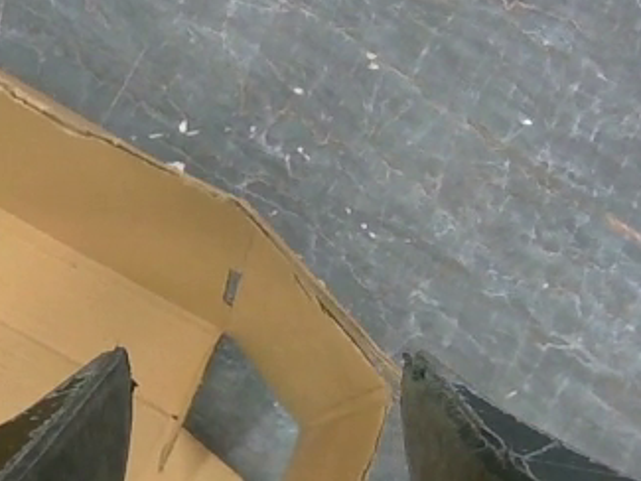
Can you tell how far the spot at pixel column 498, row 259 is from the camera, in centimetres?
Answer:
Approximately 49.0 cm
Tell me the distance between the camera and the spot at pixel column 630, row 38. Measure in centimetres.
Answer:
Approximately 54.1 cm
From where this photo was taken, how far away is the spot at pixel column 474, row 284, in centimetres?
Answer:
Approximately 48.3 cm
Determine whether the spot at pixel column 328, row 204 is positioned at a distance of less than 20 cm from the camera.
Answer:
No
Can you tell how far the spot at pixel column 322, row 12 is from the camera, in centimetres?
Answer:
Approximately 49.8 cm
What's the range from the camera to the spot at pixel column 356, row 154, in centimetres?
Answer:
Approximately 48.3 cm
